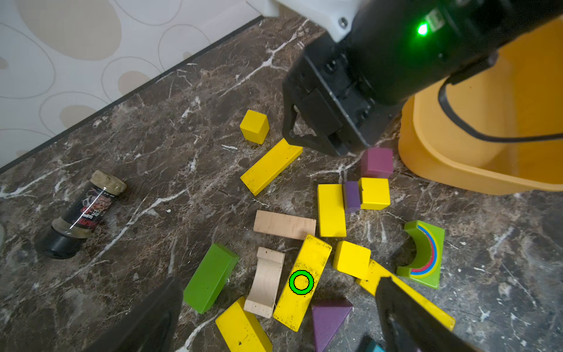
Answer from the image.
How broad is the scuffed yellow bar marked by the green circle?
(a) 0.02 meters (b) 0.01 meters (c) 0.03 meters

(c)

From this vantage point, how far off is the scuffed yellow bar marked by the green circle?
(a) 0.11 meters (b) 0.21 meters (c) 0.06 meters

(b)

